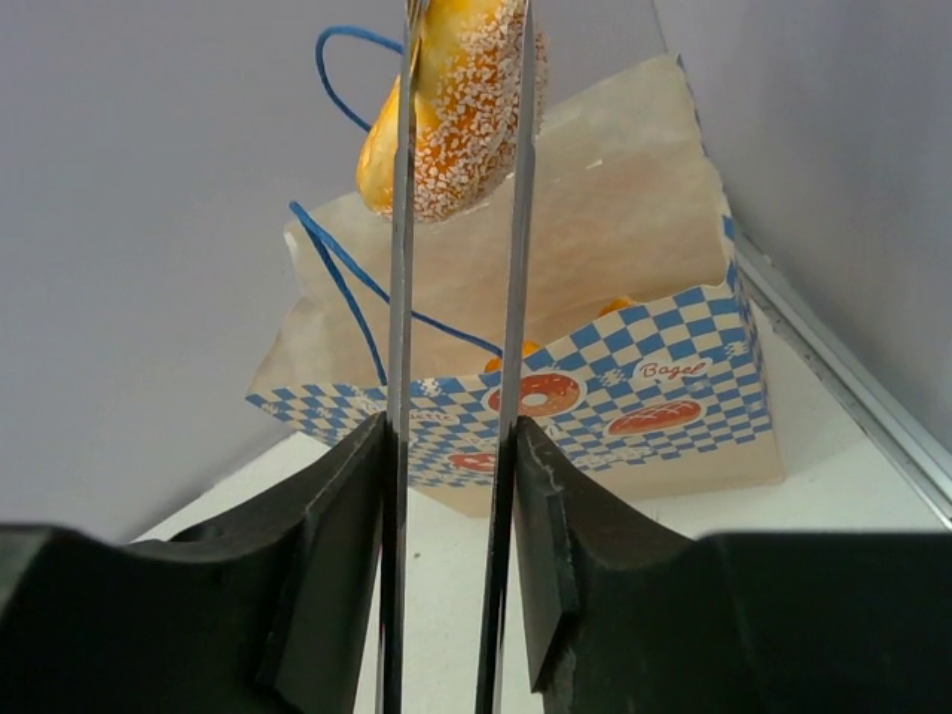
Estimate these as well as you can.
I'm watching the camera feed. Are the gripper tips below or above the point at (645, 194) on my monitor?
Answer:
below
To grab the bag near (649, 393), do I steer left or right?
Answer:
right
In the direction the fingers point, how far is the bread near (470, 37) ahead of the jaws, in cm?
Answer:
7.5 centimetres
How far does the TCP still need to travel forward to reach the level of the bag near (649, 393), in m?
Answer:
0.096 metres
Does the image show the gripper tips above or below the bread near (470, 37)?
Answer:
below
